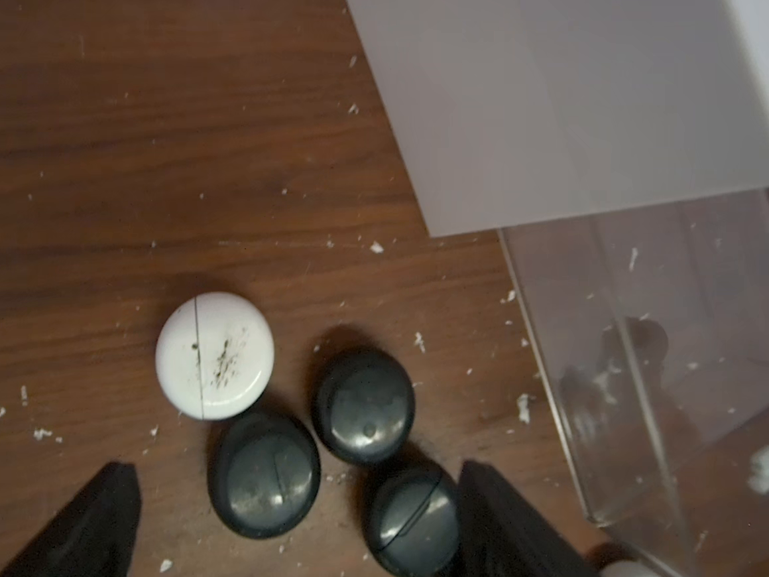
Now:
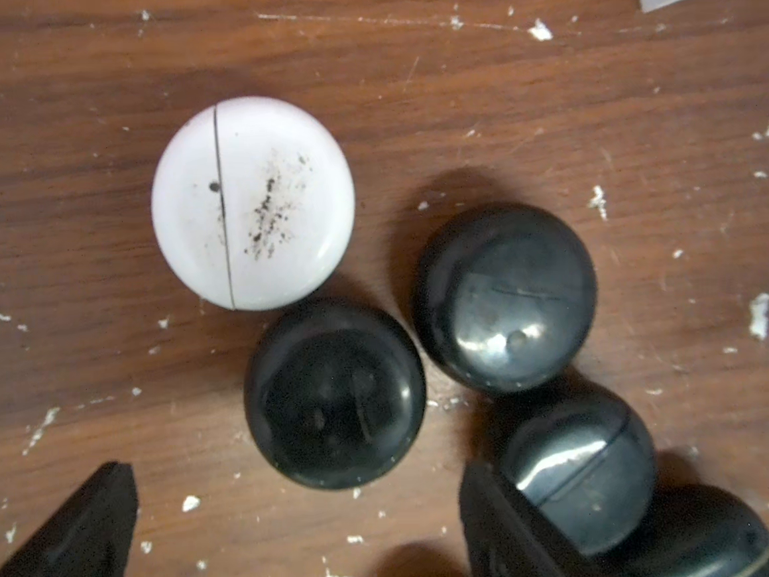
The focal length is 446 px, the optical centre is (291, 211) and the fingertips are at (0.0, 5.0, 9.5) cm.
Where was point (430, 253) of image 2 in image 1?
[320, 378]
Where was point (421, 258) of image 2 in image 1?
[315, 382]
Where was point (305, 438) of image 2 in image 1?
[247, 504]
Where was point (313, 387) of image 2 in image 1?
[251, 469]
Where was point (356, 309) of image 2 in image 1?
[276, 416]
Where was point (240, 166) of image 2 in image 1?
[209, 334]
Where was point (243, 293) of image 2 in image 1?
[209, 409]
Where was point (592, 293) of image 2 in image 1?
[412, 400]
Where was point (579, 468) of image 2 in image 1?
[416, 512]
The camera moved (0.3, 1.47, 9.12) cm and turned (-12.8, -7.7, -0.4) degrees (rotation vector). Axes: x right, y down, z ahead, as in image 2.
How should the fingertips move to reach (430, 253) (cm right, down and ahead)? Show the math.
Match in image 1: (320, 378)
Lens distortion: small
Without the rotation = (320, 378) rotated by (12.8, 7.7, 0.4) degrees = (377, 274)
Shift in x = 377 - 430 = -53 px
Pixels from centre = 377 - 291 = 86 px
Depth = (focal length × move right - pixels from centre × move ahead) / shift = (446 × 0.3 - 86 × 9.12) / (-53) = (133.8 - 784.32) / (-53) = -650.52 / (-53) = 12.3 cm
Right of the camera = (x - centre x) × depth / focal length = (430 - 291) × 12.3 / 446 = 3.8 cm
Down from the camera = (y - centre y) × depth / focal length = (253 - 211) × 12.3 / 446 = 1.2 cm
From the fingertips = (right, down, depth) - fingertips = (3.8, 1.2, 12.3) - (0.0, 5.0, 9.5) = (3.8, -3.8, 2.8) cm
Between the fingers? no
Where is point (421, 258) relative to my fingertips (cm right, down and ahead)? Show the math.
Match in image 1: (315, 382)
Lens distortion: small
Without the rotation = (315, 382) rotated by (12.8, 7.7, 0.4) degrees = (372, 277)
Shift in x = 372 - 421 = -49 px
Pixels from centre = 372 - 291 = 81 px
Depth = (focal length × move right - pixels from centre × move ahead) / shift = (446 × 0.3 - 81 × 9.12) / (-49) = (133.8 - 738.72) / (-49) = -604.92 / (-49) = 12.3 cm
Right of the camera = (x - centre x) × depth / focal length = (421 - 291) × 12.3 / 446 = 3.6 cm
Down from the camera = (y - centre y) × depth / focal length = (258 - 211) × 12.3 / 446 = 1.3 cm
From the fingertips = (right, down, depth) - fingertips = (3.6, 1.3, 12.3) - (0.0, 5.0, 9.5) = (3.6, -3.7, 2.8) cm
Between the fingers? no
